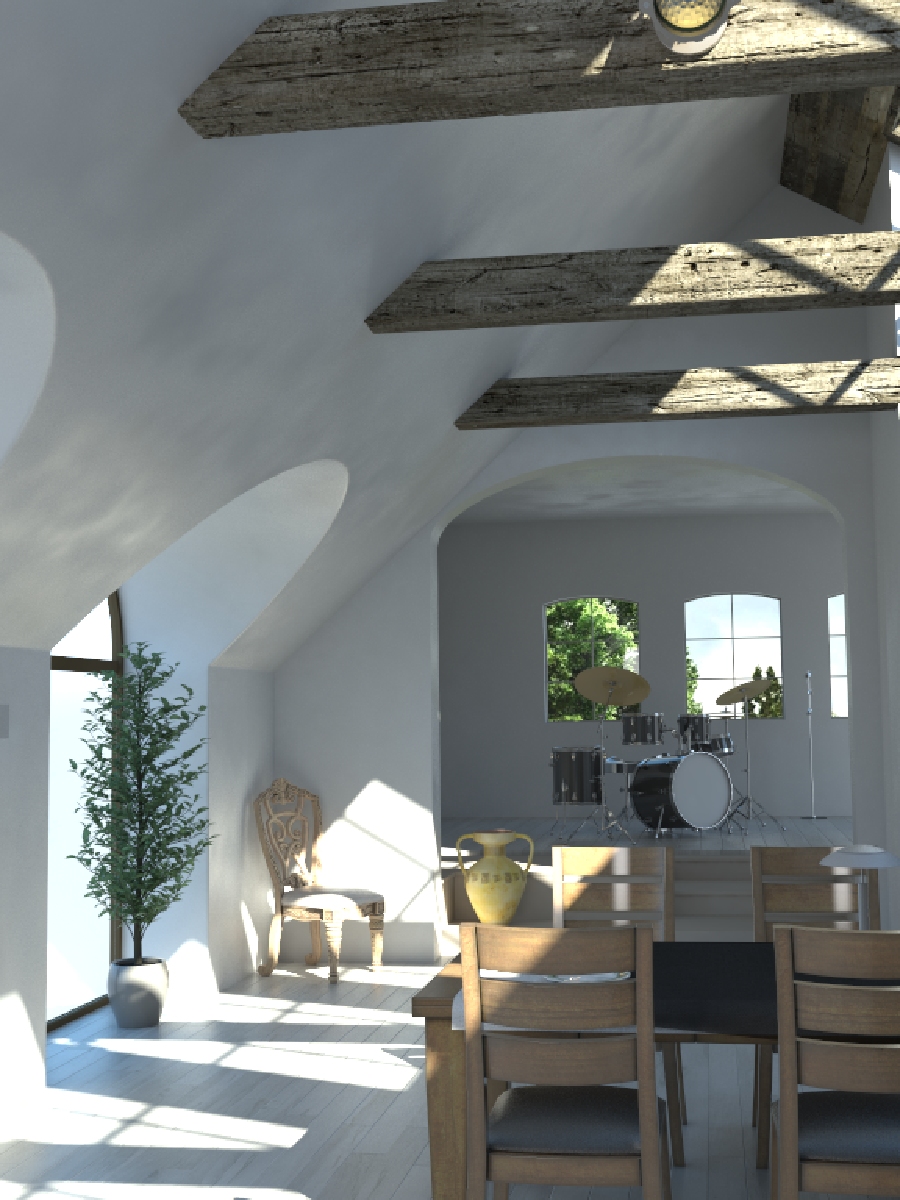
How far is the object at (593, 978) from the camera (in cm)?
399.0
